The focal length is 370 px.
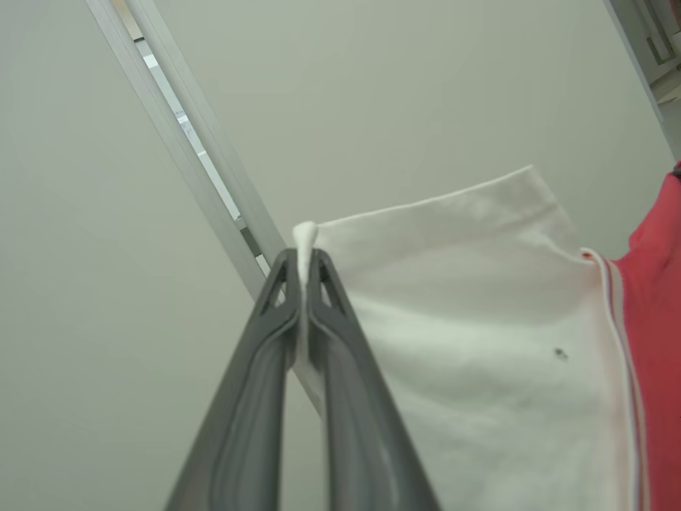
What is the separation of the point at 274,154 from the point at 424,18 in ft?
1.28

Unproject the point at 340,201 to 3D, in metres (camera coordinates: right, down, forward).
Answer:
(-0.001, -0.084, 0.571)

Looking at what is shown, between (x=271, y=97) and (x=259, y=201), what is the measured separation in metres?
0.16

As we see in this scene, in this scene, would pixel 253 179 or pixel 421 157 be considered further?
pixel 421 157

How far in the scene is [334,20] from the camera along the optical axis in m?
0.59

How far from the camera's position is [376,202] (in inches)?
23.31

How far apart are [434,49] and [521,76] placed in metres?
0.19

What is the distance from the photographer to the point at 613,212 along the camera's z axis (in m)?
0.79

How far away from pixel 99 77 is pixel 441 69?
556mm

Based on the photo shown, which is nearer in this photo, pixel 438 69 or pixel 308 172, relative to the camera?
pixel 308 172

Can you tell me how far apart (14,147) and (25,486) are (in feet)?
1.38

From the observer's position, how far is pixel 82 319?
42.5 cm

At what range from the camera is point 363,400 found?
0.208 ft

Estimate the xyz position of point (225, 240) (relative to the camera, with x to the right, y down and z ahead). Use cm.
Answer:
(-16.2, -2.1, 50.0)

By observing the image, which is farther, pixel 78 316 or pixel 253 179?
pixel 253 179

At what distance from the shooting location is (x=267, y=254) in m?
0.52

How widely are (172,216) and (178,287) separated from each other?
97 mm

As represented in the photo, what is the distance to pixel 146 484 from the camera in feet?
1.45

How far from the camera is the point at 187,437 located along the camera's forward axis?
464 mm

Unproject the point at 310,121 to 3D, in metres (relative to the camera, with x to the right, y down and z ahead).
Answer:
(-0.046, -0.208, 0.562)

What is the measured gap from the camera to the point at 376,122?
605 mm
